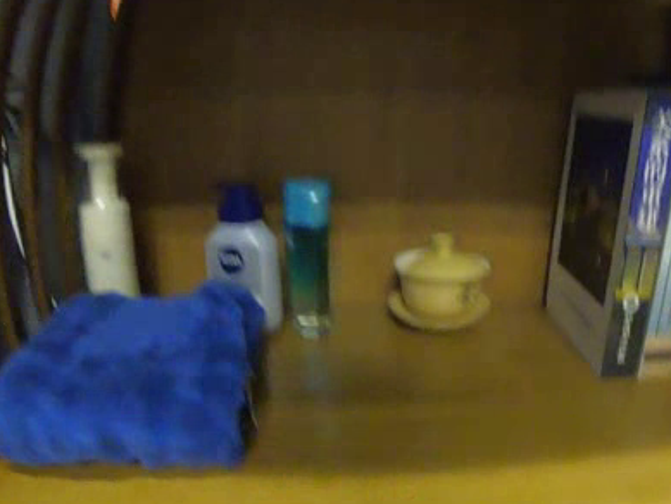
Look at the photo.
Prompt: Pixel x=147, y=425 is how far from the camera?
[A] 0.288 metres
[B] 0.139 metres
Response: A

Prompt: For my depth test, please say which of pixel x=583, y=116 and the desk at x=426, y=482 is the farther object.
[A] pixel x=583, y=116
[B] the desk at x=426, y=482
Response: A

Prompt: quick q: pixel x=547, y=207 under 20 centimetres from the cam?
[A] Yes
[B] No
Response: B

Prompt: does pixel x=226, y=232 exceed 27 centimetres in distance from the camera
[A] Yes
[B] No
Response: A

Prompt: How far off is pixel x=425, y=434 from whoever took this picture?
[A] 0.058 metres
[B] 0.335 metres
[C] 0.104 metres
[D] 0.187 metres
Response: B

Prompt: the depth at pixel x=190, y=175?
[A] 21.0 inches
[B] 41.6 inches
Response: A

